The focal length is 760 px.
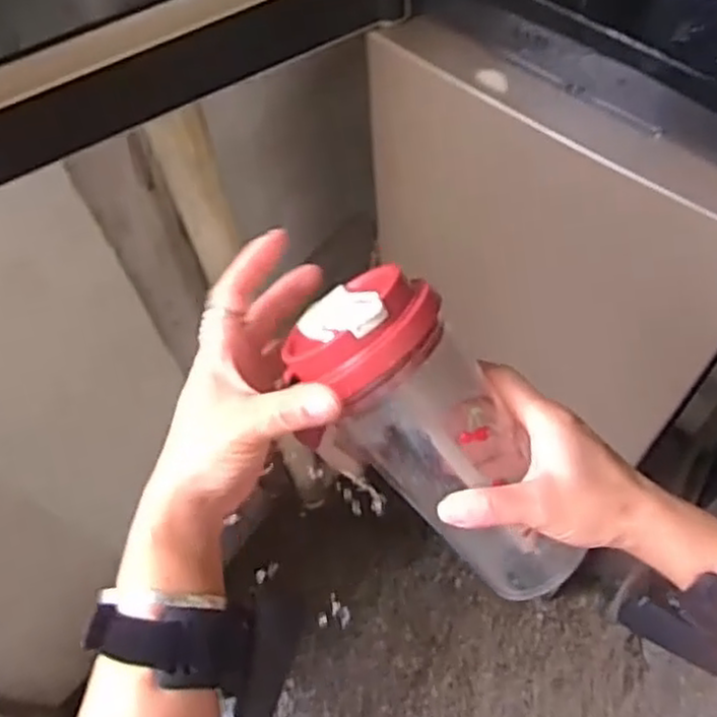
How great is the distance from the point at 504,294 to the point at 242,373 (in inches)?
14.56

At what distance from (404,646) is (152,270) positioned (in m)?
0.898

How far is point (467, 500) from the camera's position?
374 millimetres

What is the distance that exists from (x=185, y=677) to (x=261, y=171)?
813 mm

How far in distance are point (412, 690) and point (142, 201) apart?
3.314 feet

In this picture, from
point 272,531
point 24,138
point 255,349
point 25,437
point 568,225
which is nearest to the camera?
point 255,349

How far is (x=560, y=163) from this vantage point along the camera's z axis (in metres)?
0.589

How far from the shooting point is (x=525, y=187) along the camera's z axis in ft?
2.025

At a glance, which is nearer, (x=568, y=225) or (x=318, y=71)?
(x=568, y=225)

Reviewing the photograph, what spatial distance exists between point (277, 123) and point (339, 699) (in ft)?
3.319

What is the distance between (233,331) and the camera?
1.265 ft

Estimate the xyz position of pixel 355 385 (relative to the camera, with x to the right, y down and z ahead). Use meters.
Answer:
(-0.001, 0.013, 0.352)

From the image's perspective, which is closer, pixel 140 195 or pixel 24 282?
pixel 24 282

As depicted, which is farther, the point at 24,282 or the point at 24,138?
the point at 24,282

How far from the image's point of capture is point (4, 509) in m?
0.891

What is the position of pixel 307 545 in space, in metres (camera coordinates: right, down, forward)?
(-0.102, 0.373, 1.502)

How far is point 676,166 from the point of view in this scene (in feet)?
1.771

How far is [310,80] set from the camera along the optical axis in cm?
104.5

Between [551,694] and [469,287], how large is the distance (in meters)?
1.003

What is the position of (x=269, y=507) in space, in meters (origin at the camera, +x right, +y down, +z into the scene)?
(-0.175, 0.294, 1.498)

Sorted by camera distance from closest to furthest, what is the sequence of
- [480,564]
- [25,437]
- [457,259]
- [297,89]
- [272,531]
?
[480,564] → [457,259] → [25,437] → [297,89] → [272,531]

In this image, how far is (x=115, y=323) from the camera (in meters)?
0.829

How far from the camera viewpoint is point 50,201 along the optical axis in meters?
0.708
